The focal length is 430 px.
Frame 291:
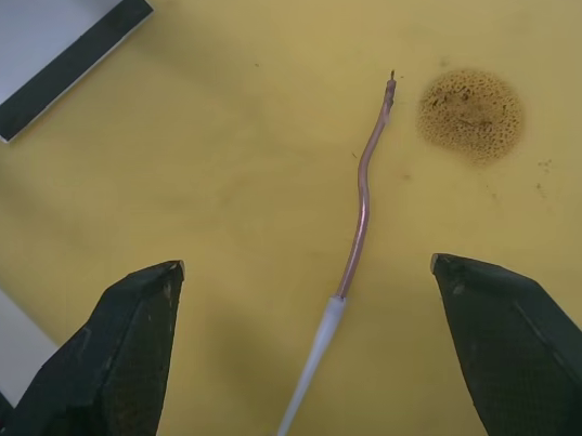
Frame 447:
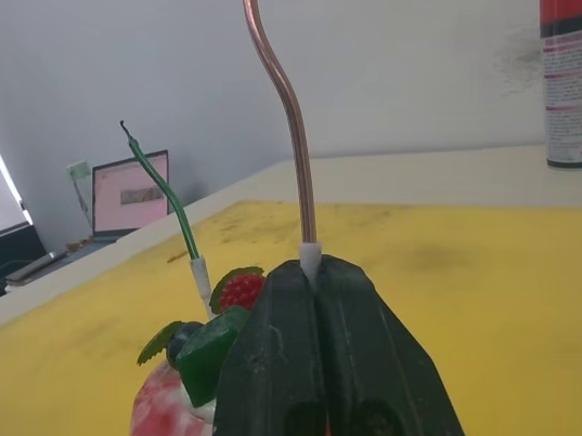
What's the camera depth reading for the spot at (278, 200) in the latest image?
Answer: Approx. 57.3 cm
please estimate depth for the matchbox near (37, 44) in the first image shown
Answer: Approx. 17.0 cm
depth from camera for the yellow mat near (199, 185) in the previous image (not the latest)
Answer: Approx. 14.9 cm
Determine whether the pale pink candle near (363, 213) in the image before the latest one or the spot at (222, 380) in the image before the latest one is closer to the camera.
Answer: The spot at (222, 380) in the image before the latest one
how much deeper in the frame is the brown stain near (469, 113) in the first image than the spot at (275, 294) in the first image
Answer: Approx. 2.5 cm
